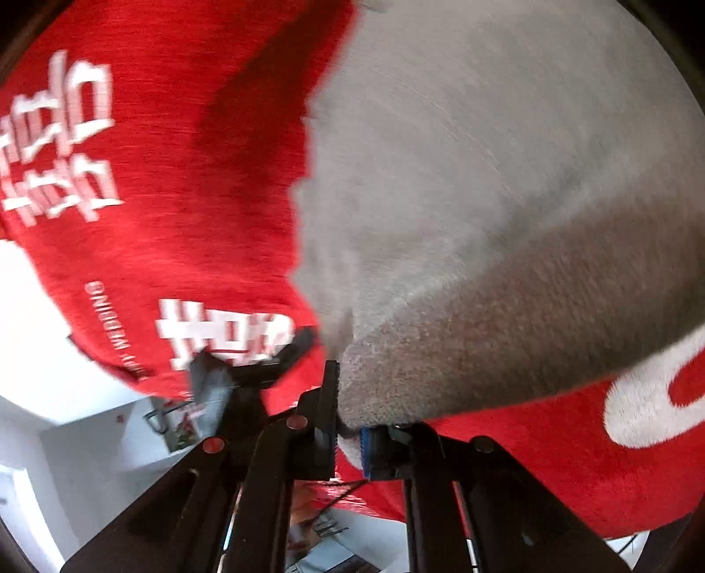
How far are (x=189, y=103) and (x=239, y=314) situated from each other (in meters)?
0.364

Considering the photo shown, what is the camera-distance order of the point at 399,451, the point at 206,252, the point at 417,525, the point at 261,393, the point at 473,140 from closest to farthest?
1. the point at 417,525
2. the point at 399,451
3. the point at 473,140
4. the point at 261,393
5. the point at 206,252

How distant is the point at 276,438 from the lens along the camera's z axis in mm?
71

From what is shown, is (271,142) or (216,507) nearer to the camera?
(216,507)

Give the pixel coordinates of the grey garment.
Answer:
(485,221)

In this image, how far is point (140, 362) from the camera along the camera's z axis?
0.526 meters

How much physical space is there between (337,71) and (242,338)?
19.71 inches

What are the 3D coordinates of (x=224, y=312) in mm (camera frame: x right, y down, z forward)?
(-217, 25, 445)

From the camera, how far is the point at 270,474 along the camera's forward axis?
0.056m

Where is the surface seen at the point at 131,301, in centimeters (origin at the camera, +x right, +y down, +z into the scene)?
(-38.3, 0.5, 37.2)

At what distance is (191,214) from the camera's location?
25.5 cm

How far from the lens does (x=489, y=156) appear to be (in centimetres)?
11.8

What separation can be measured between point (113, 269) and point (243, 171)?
276 mm

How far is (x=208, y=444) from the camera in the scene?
67 millimetres

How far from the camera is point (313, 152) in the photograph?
228 mm

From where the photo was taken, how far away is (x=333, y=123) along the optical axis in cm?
19.8

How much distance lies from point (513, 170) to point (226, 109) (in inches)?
8.83

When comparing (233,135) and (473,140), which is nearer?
(473,140)
